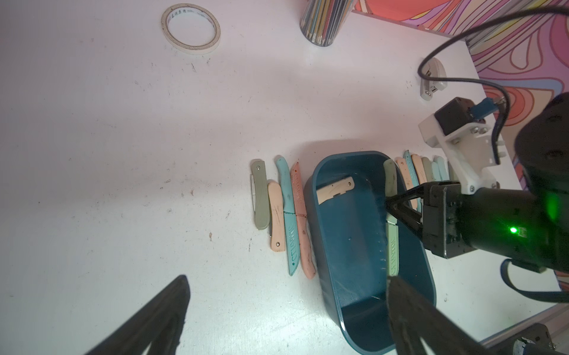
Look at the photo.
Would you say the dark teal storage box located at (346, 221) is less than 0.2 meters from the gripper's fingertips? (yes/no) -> No
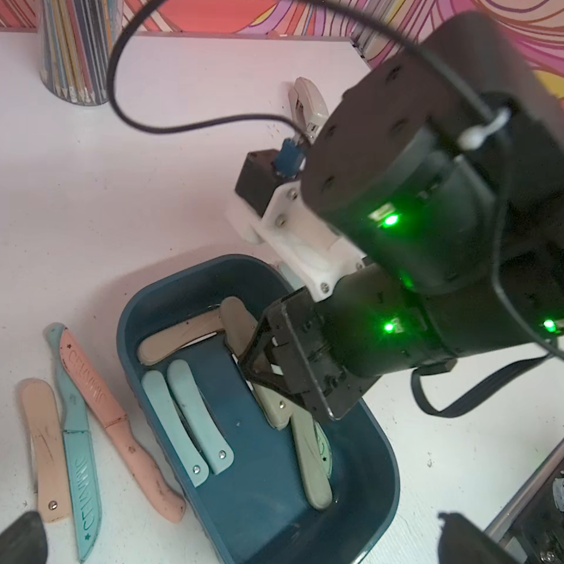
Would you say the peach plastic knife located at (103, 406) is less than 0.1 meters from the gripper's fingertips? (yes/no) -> No
